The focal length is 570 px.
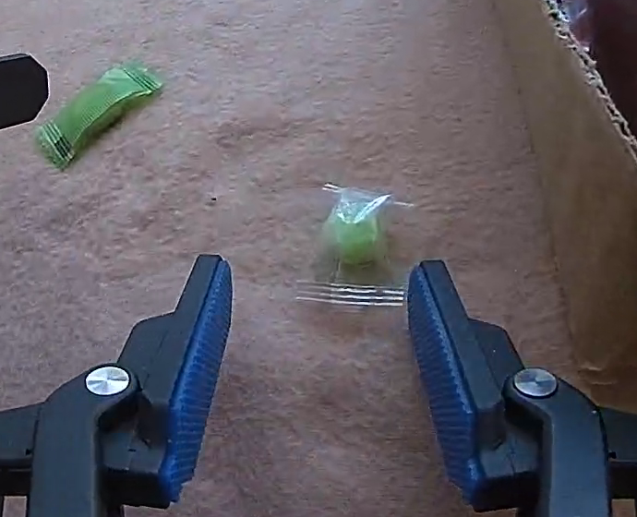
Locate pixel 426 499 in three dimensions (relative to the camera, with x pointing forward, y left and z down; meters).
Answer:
(0.115, -0.023, 0.053)

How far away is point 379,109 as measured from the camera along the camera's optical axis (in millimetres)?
171

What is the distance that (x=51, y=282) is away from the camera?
0.153m

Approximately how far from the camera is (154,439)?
74 millimetres

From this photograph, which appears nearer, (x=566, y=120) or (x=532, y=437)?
(x=532, y=437)

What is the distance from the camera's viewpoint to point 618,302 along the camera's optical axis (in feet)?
0.319

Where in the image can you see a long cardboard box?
(532, 63)

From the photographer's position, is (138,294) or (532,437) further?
(138,294)

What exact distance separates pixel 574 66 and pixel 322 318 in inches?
3.24

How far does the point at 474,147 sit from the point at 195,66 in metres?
0.102

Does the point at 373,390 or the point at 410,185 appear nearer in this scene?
the point at 373,390

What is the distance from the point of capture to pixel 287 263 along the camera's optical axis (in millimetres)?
148

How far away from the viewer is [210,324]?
10.4 cm

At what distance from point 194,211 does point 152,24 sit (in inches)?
3.86

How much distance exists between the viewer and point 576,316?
12.3 centimetres

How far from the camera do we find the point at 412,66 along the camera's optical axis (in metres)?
0.179

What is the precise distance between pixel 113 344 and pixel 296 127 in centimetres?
8.4

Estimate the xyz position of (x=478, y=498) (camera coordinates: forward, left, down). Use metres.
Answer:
(0.074, -0.022, 0.035)
